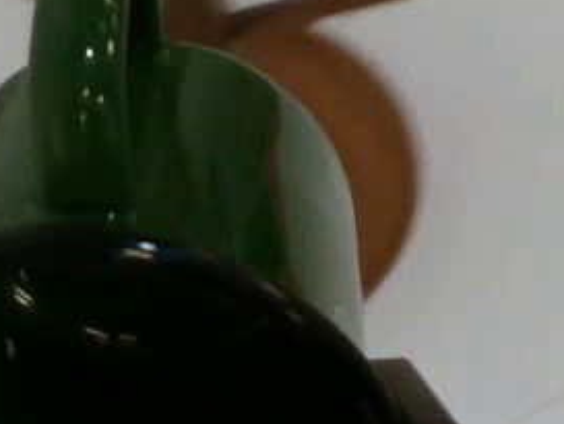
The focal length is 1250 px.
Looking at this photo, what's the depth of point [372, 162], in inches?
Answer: I'd say 20.2 inches.
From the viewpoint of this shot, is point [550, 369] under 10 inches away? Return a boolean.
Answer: false
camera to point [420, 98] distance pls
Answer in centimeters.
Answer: The depth is 53.2 centimeters.
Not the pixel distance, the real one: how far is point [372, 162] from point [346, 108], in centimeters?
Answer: ~2.7 centimeters
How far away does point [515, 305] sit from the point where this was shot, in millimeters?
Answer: Its depth is about 495 millimeters.
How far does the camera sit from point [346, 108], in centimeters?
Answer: I'd estimate 52.3 centimeters.
